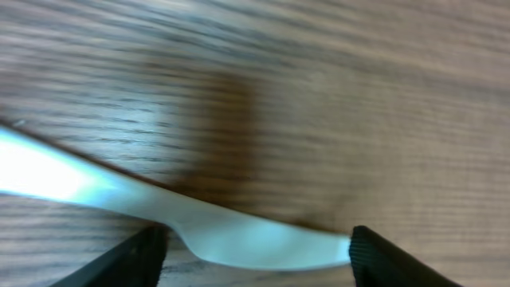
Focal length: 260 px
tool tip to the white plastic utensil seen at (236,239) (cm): 1.2
